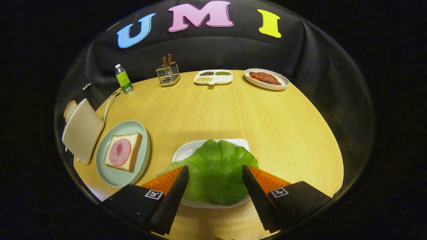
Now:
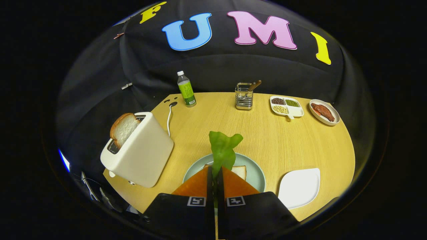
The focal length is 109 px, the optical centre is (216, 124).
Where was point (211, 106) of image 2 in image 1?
[142, 90]
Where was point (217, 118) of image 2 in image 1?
[140, 98]
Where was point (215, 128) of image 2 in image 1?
[136, 106]
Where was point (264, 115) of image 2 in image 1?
[185, 87]
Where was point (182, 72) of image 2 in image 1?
[119, 65]
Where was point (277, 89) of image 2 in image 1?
[214, 65]
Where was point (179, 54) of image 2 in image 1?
[124, 51]
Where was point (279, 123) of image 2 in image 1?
[197, 91]
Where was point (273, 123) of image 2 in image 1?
[191, 92]
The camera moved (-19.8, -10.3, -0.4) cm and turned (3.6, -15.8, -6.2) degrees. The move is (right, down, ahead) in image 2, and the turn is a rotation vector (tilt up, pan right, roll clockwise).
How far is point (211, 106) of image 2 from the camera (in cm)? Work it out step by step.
In image 1: (142, 90)
Lens distortion: too large to triangulate
Depth by eye: about 54.7 cm
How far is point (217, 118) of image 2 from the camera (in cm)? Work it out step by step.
In image 1: (140, 98)
Lens distortion: too large to triangulate
Depth by eye: about 46.4 cm
